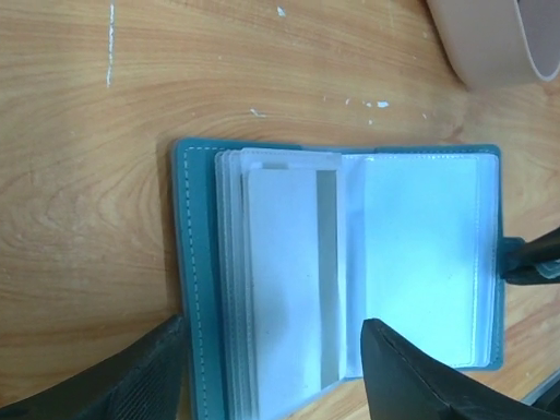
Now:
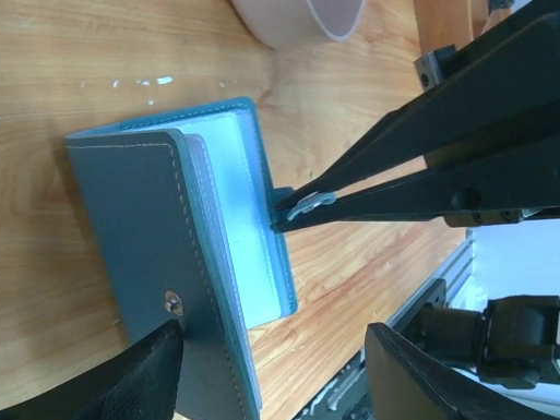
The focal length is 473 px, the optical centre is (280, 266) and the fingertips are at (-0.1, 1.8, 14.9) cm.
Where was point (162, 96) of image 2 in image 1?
[379, 118]
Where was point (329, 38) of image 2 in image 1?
[534, 77]
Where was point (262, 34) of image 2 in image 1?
[466, 73]
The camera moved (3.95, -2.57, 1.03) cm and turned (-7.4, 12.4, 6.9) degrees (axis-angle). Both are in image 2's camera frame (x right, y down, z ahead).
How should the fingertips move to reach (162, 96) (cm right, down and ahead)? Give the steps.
Same point in image 1: (379, 118)
Lens distortion: small
Corrected for the turn = (379, 118) rotated by (7.4, -12.4, -6.9) degrees = (255, 46)
Shift in x = 255 - 162 = 93 px
Pixels from centre = 255 - 280 = -25 px
Depth = (focal length * move right - pixels from centre * move ahead) / shift = (473 * 3.95 - (-25) * 1.03) / 93 = (1868.35 - (-25.75)) / 93 = 1894.1 / 93 = 20.4 cm
Right of the camera = (x - centre x) * depth / focal length = (162 - 280) * 20.4 / 473 = -5.1 cm
Down from the camera = (y - centre y) * depth / focal length = (96 - 266) * 20.4 / 473 = -7.3 cm
From the fingertips = (right, down, depth) - fingertips = (-5.1, -7.3, 20.4) - (-0.1, 1.8, 14.9) = (-5.0, -9.1, 5.5) cm
Would the fingertips close on that exact spot? no
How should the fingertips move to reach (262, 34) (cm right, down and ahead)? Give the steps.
Same point in image 1: (466, 73)
Lens distortion: small
Corrected for the turn = (466, 73) rotated by (7.4, -12.4, -6.9) degrees = (336, -5)
Shift in x = 336 - 262 = 74 px
Pixels from centre = 336 - 280 = 56 px
Depth = (focal length * move right - pixels from centre * move ahead) / shift = (473 * 3.95 - 56 * 1.03) / 74 = (1868.35 - 57.68) / 74 = 1810.67 / 74 = 24.5 cm
Right of the camera = (x - centre x) * depth / focal length = (262 - 280) * 24.5 / 473 = -0.9 cm
Down from the camera = (y - centre y) * depth / focal length = (34 - 266) * 24.5 / 473 = -12.0 cm
From the fingertips = (right, down, depth) - fingertips = (-0.9, -12.0, 24.5) - (-0.1, 1.8, 14.9) = (-0.8, -13.8, 9.6) cm
Would the fingertips close on that exact spot? no
